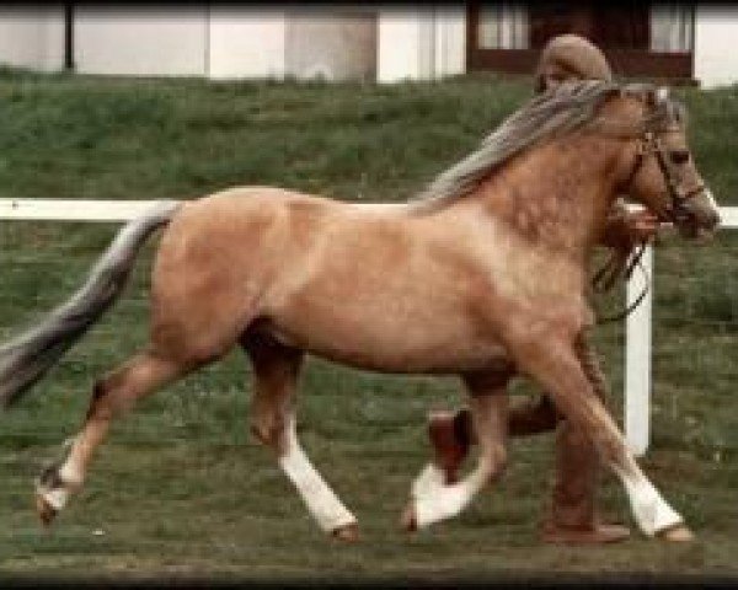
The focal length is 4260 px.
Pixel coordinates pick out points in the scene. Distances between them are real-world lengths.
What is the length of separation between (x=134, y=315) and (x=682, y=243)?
11.0 feet

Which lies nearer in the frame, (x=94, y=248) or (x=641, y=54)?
(x=94, y=248)

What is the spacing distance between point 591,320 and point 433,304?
0.58 metres

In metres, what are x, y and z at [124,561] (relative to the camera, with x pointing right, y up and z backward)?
(-0.82, -0.89, -14.26)

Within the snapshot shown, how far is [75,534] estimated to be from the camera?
611 inches

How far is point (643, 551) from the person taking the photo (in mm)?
14888

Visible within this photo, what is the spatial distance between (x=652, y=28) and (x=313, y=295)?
19924mm

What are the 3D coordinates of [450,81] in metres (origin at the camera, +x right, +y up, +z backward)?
(0.61, 1.58, -31.66)

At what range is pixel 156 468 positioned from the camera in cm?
1848

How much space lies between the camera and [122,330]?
21.2 m

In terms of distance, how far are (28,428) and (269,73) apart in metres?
15.5

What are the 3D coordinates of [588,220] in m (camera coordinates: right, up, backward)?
(0.76, 0.26, -14.72)

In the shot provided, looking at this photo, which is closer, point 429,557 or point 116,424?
point 429,557

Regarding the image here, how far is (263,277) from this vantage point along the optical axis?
14.6 m

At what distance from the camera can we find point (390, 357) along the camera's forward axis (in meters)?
14.6

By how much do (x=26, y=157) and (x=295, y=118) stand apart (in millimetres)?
1993

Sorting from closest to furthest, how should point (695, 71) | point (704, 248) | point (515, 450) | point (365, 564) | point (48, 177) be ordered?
1. point (365, 564)
2. point (515, 450)
3. point (704, 248)
4. point (48, 177)
5. point (695, 71)

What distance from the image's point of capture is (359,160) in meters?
26.8

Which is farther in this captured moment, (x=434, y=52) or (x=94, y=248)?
(x=434, y=52)

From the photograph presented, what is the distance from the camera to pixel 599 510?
1687 cm

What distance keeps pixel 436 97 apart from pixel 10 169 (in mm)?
3040

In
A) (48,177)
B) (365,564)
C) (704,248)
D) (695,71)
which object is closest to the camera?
(365,564)

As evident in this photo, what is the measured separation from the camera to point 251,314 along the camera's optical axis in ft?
47.9
